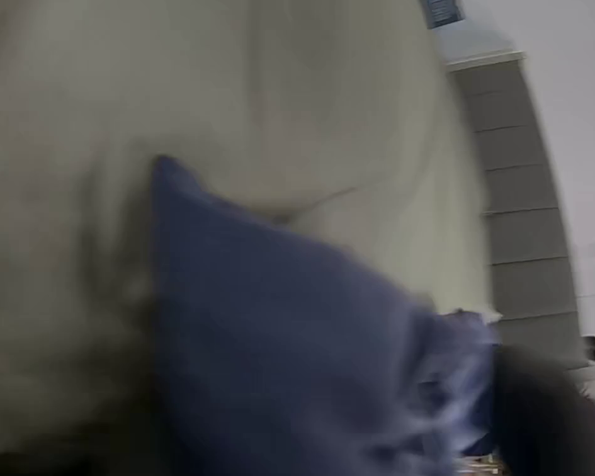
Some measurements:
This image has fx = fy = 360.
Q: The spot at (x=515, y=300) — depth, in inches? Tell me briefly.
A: Measured from the camera, the spot at (x=515, y=300) is 34.1 inches away.
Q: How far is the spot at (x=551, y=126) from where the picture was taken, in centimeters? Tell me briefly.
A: The spot at (x=551, y=126) lies at roughly 155.3 centimeters from the camera.
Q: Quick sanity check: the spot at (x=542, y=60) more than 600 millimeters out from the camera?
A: yes
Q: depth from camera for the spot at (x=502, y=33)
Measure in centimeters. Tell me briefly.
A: The camera sees the spot at (x=502, y=33) at a depth of 105.8 centimeters.
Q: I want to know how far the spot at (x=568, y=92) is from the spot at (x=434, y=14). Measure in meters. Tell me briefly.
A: From the spot at (x=568, y=92) to the spot at (x=434, y=14) it is 0.872 meters.
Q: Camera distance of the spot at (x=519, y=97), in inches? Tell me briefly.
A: In camera coordinates, the spot at (x=519, y=97) has a depth of 40.2 inches.
